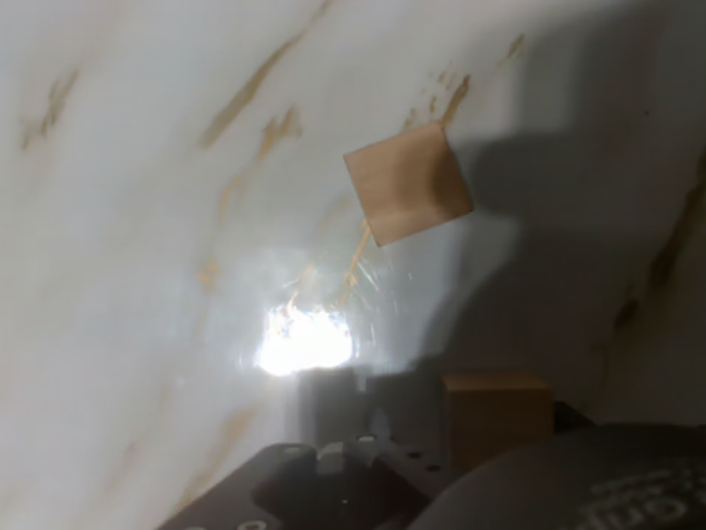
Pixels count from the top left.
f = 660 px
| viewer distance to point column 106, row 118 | 22.6 centimetres. |
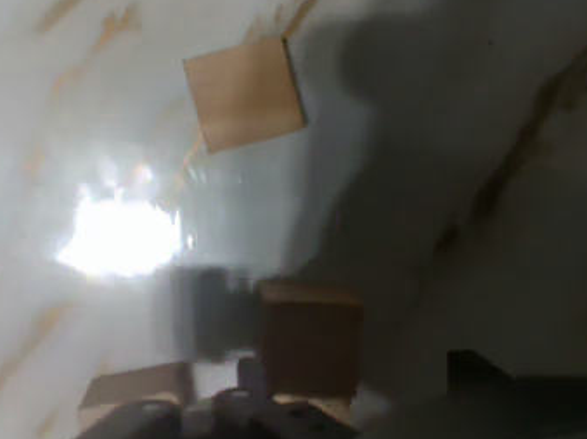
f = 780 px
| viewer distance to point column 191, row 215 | 25.9 centimetres. |
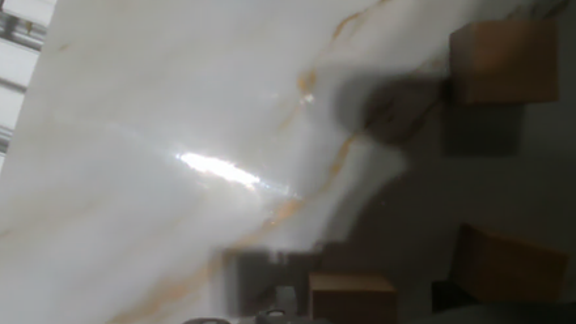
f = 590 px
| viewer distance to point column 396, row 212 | 24.7 centimetres. |
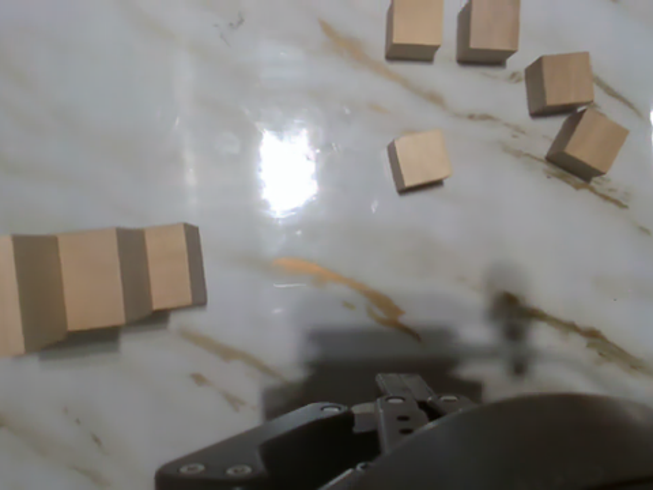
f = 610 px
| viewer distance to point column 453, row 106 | 40.4 centimetres. |
